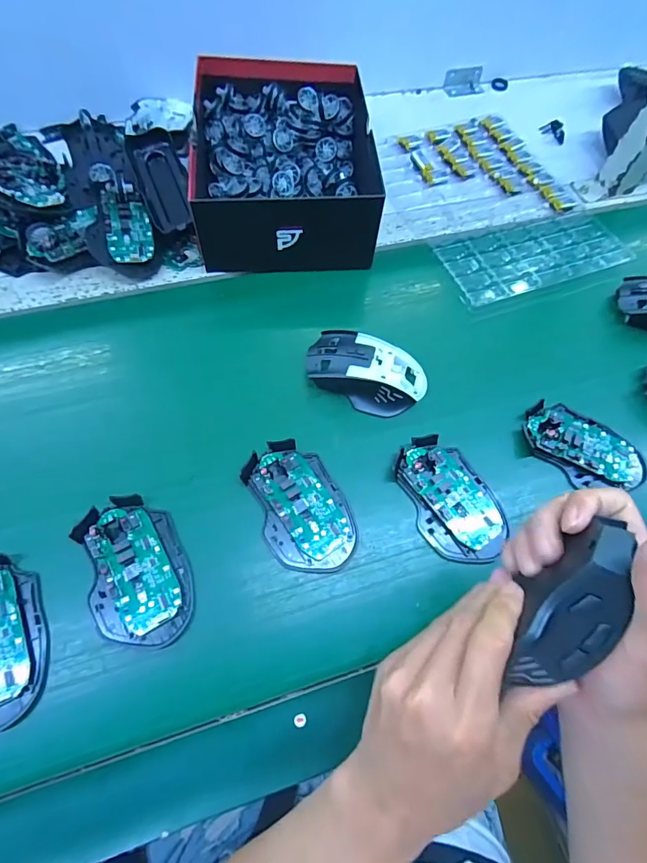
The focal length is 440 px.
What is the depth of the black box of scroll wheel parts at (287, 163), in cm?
50.4
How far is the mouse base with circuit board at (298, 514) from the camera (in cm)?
36.9
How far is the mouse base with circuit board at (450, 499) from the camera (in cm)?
38.2
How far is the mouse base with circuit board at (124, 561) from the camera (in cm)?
33.9
